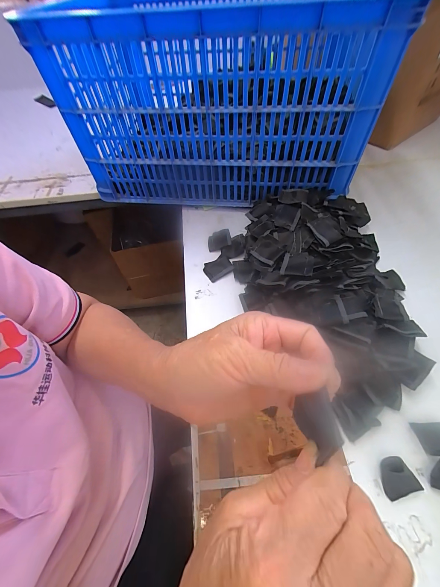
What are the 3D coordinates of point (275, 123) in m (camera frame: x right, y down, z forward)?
(0.098, -0.301, 0.438)

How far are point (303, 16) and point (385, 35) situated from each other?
110 mm

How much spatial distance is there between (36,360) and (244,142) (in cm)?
47.9

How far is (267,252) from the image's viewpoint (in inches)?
17.04

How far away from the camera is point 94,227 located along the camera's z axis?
3.999 feet

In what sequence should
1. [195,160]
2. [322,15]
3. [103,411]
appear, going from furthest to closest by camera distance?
[195,160], [322,15], [103,411]

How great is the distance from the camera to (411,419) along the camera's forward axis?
0.324 metres

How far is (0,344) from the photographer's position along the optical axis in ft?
0.564

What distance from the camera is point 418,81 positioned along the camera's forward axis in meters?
0.561

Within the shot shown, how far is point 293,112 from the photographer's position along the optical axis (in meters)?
0.409

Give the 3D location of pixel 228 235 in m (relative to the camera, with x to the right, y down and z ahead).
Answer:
(0.017, -0.121, 0.518)

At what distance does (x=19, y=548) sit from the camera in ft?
0.523

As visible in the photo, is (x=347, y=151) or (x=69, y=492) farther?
(x=347, y=151)

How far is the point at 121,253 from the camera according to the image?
95.0cm

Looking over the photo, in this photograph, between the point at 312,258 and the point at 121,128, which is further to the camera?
the point at 121,128

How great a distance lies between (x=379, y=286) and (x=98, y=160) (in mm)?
591

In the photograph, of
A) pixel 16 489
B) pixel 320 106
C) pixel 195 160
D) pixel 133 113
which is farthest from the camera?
pixel 195 160

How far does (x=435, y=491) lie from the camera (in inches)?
11.27

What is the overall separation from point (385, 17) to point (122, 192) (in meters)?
0.541

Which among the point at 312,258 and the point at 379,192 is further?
the point at 379,192

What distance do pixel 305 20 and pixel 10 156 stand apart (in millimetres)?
1462

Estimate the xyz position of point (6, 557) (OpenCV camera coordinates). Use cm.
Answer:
(-13.2, 16.3, 15.2)

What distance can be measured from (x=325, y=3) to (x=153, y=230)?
98.0 centimetres
